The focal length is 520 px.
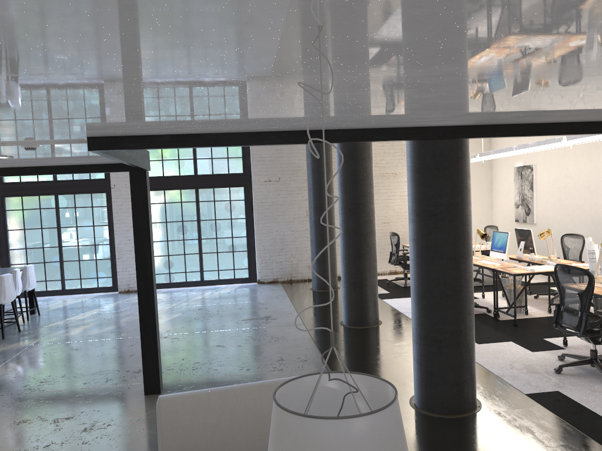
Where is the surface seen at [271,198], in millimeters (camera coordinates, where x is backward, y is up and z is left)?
(-11626, 789, 662)

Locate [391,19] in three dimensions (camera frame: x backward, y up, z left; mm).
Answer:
(-1297, 533, -226)

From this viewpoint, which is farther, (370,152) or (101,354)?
(370,152)

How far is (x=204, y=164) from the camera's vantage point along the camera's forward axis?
38.4 feet

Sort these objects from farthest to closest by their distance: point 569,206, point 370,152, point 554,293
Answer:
point 569,206, point 554,293, point 370,152

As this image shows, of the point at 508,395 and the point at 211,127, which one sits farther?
the point at 508,395

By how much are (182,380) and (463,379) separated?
2880 mm

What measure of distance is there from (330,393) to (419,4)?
3.54ft

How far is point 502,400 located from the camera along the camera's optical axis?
4580mm

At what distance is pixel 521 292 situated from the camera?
7.26 metres

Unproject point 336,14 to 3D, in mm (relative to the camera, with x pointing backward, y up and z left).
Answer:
(-1246, 523, -85)

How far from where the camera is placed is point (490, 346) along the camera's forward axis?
6168 millimetres

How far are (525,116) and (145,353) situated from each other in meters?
3.96

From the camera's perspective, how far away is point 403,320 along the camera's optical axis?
303 inches

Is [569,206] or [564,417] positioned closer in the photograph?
[564,417]

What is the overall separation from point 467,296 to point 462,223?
23.9 inches

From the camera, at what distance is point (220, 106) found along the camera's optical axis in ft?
7.72

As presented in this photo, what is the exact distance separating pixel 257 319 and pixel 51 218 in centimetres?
596

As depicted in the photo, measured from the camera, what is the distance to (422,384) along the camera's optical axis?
444cm

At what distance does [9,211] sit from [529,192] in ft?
36.0

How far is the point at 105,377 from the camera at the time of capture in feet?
18.8

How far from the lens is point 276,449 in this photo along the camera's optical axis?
4.27ft

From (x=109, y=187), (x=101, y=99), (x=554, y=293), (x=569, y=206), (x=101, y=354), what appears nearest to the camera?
(x=101, y=99)
